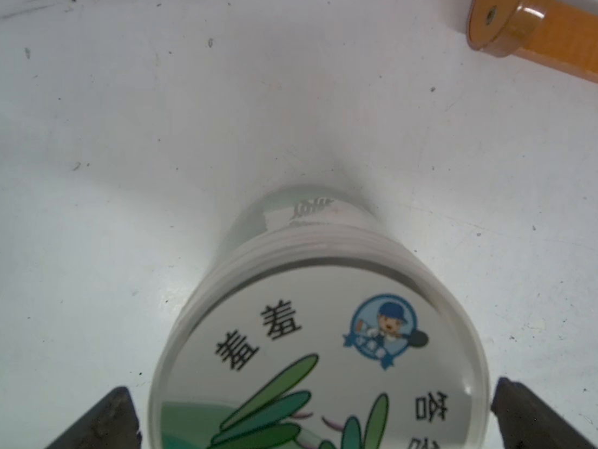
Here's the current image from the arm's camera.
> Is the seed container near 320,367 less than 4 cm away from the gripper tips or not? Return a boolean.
True
